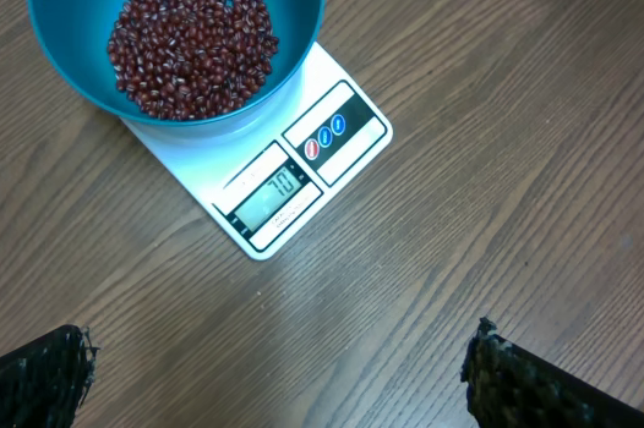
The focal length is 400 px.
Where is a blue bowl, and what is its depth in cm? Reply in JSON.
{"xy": [75, 12], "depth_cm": 25.0}
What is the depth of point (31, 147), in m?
0.31
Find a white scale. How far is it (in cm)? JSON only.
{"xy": [262, 164], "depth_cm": 29.8}
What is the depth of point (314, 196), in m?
0.30
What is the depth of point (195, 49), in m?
0.28
